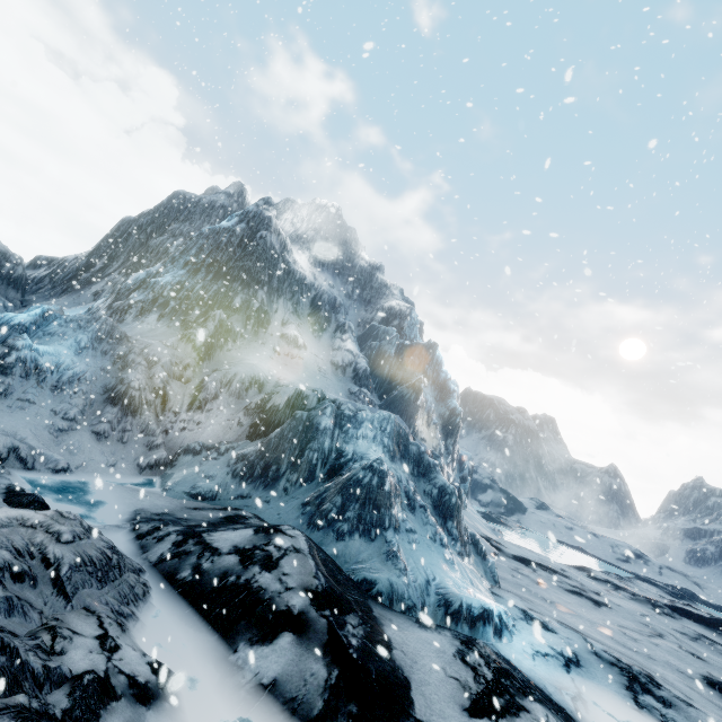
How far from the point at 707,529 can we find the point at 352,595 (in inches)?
3862

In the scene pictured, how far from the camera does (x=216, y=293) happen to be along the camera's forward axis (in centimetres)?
2486

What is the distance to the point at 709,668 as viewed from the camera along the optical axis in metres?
13.6

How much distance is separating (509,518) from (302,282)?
45.8 meters

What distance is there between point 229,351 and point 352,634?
59.5ft

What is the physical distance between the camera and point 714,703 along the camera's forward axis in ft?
36.6

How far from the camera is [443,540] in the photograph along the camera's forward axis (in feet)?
42.9

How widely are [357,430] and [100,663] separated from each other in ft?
38.1

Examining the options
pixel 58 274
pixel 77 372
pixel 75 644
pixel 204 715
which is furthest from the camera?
pixel 58 274

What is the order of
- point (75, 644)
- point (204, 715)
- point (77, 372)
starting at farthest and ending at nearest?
point (77, 372) > point (204, 715) > point (75, 644)

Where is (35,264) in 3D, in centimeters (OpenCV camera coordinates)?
(-3246, -962, 3600)

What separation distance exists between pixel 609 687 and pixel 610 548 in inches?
1994

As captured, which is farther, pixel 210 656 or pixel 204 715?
pixel 210 656

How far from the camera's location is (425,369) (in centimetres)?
3359

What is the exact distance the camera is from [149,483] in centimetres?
1246

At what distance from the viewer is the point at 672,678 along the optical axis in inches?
462

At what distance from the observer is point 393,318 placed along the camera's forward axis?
124 ft

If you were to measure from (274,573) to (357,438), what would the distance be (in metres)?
8.25

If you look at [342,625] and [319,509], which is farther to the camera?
[319,509]

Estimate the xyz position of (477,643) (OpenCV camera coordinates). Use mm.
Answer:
(2467, 5972, 7629)

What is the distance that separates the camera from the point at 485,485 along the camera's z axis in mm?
59281

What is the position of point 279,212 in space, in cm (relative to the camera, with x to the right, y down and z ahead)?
(-955, -1732, 4216)

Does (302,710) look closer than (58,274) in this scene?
Yes
